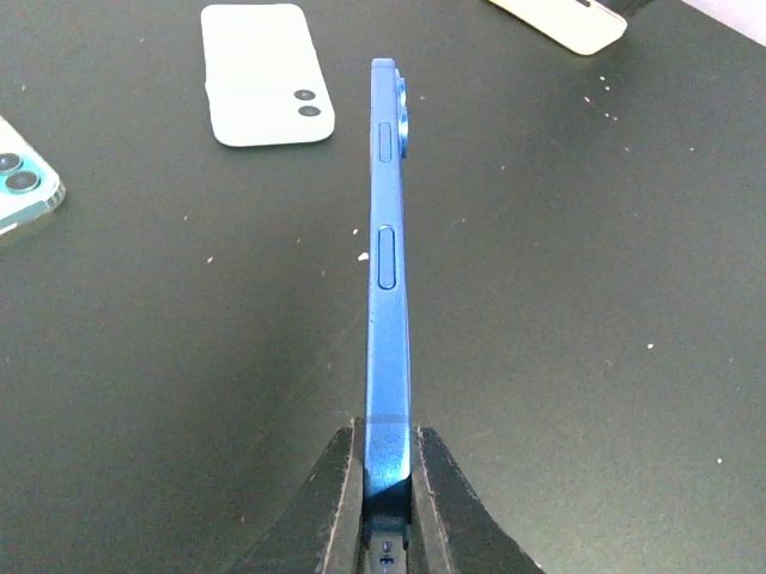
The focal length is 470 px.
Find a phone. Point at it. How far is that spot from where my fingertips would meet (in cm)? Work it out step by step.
Where the fingertips would meet: at (387, 453), depth ≈ 9.6 cm
Phone: at (265, 80), depth ≈ 30.9 cm
Forward = object depth − fingertip depth = 30.9 − 9.6 = 21.3 cm
Right of the fingertips ≈ -7.9 cm
Down from the fingertips ≈ -17.2 cm
Straight-line distance = √(forward² + right² + down²) = √(21.3² + (-7.9)² + (-17.2)²) = 28.5 cm
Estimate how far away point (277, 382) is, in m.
0.21
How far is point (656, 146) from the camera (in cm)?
34.7
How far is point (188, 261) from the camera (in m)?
0.24
